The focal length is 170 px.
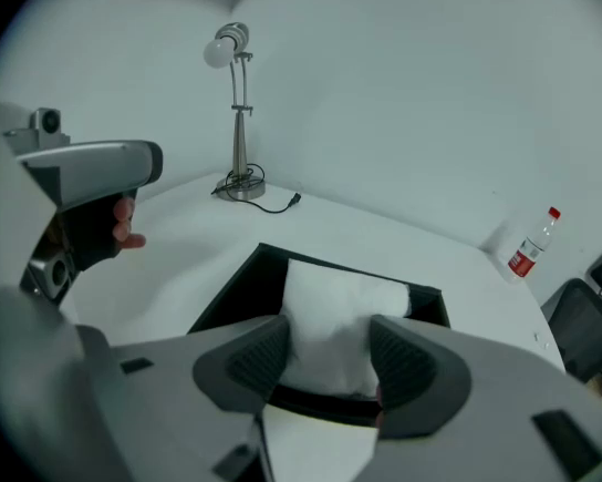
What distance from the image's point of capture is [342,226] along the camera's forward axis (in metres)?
0.393

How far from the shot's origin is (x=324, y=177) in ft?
1.635

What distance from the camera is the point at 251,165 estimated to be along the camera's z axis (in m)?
0.599

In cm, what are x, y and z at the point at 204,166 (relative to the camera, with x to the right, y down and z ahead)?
(-40.5, -29.7, 61.8)

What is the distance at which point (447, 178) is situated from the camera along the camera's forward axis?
31.7 cm

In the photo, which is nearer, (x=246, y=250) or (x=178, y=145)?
(x=246, y=250)

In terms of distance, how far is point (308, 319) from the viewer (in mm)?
113

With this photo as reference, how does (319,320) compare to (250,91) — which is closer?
(319,320)

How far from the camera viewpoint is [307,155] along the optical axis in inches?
19.20

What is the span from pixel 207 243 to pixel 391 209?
47.8cm

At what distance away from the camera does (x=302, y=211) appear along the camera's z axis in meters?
0.441

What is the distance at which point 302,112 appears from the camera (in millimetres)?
422

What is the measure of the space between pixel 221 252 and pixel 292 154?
1.258 ft

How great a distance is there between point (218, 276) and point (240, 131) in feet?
1.225

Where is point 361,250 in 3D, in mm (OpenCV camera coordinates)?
(122, 21, 326)

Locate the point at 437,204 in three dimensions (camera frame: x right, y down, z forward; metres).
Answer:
(0.373, -0.099, 0.362)

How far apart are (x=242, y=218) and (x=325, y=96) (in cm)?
39.8

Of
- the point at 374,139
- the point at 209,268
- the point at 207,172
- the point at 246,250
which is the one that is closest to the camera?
the point at 209,268

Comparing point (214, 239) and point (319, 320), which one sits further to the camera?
point (214, 239)

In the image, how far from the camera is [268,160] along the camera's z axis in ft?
1.856

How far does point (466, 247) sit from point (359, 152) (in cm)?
42.5

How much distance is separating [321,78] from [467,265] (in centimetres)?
63.2

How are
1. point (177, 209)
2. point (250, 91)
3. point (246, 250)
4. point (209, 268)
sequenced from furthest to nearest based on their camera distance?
1. point (250, 91)
2. point (177, 209)
3. point (246, 250)
4. point (209, 268)
